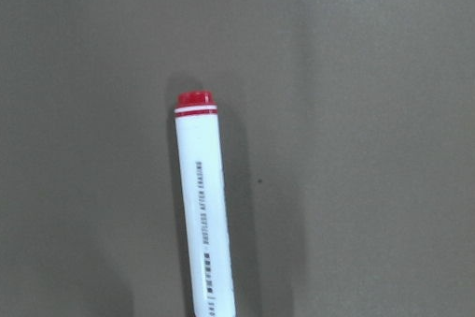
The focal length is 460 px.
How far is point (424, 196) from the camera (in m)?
0.182
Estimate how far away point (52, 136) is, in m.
0.184
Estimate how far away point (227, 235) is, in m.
0.168
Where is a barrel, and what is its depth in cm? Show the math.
Position in the image: (208, 231)
Edges: (186, 229), (226, 225)
Apparent size = √((226 - 186)² + (229 - 225)²) = 40 px
Physical size ≈ 1.5 cm
Distance from the camera = focal length · physical size / apparent size = 460 · 1.5 / 40 = 17.2 cm
